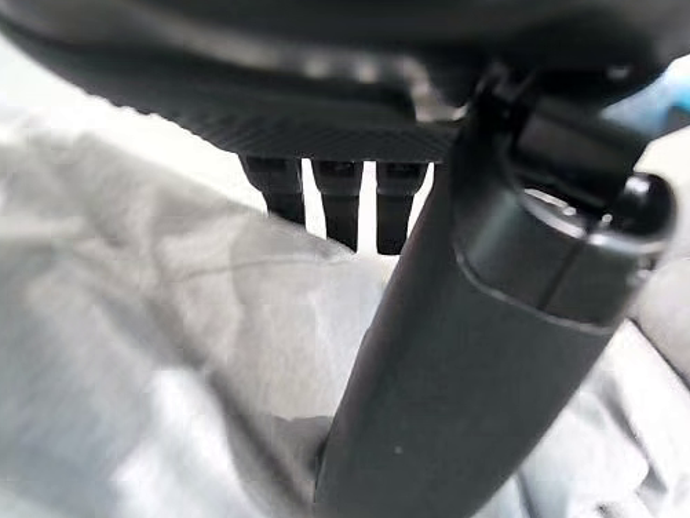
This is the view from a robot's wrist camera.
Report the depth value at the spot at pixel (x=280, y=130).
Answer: About 70 millimeters.
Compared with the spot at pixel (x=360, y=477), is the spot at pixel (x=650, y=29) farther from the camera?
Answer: No.
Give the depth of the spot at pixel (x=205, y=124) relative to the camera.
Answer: About 70 millimeters.
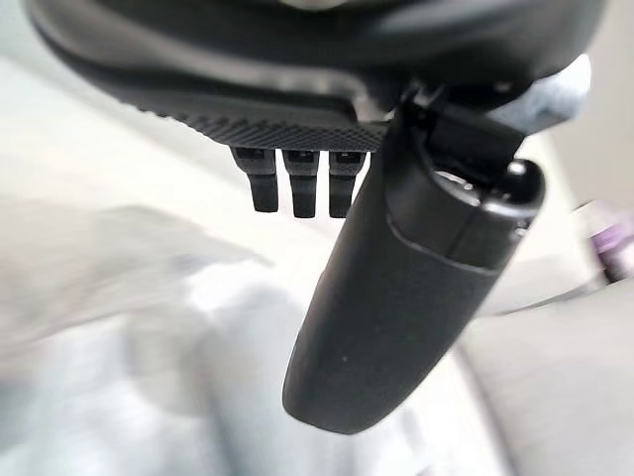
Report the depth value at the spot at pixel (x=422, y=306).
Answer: About 68 millimeters.
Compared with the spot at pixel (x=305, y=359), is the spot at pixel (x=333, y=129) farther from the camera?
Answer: No.
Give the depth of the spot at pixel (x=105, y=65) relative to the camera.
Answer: About 51 millimeters.
